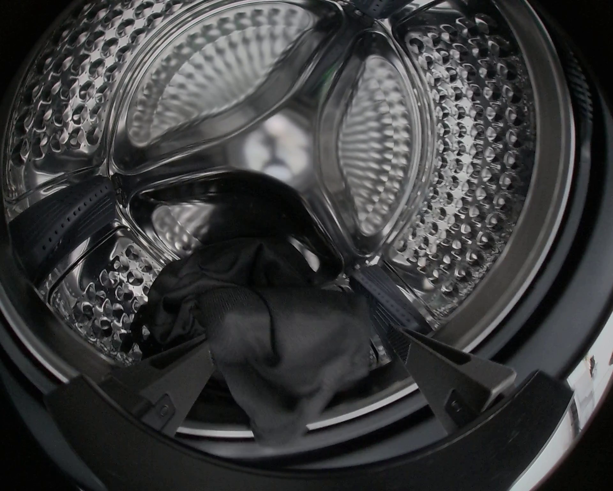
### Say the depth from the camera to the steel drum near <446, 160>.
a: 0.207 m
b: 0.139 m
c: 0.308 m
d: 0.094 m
a

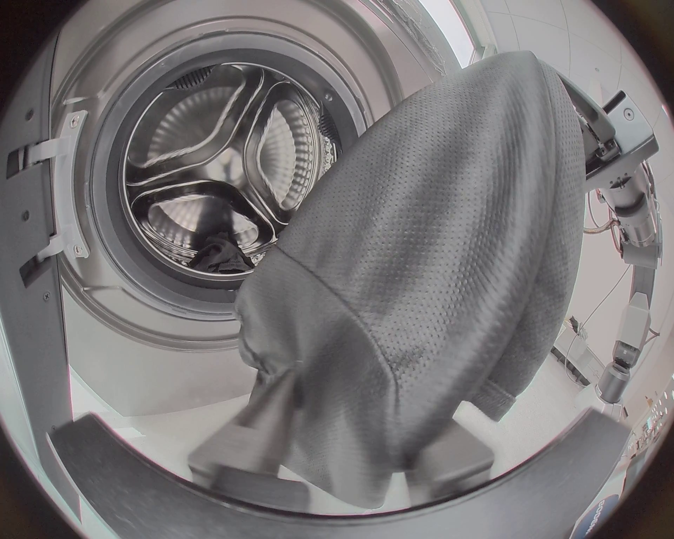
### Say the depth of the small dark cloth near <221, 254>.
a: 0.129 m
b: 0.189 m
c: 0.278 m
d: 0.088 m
c

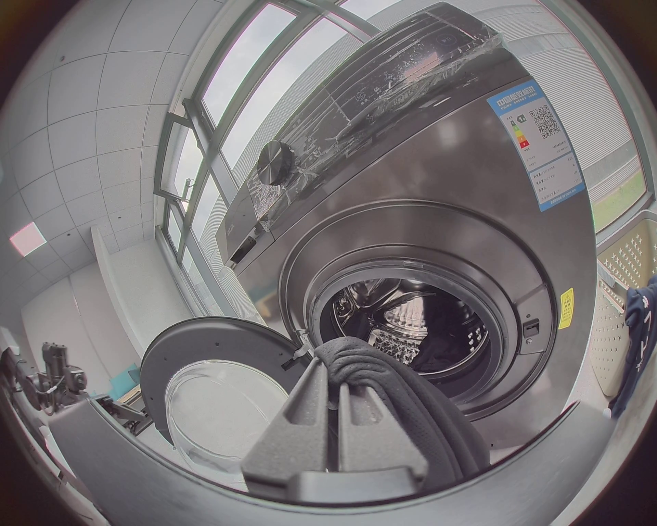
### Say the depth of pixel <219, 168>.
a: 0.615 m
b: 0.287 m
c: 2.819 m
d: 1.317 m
d

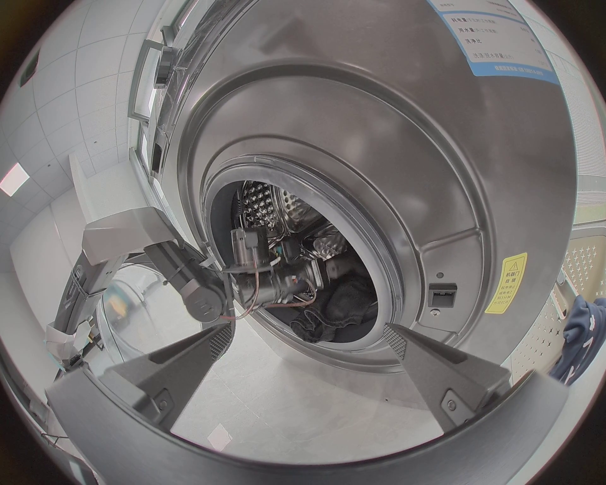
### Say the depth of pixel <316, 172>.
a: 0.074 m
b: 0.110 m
b

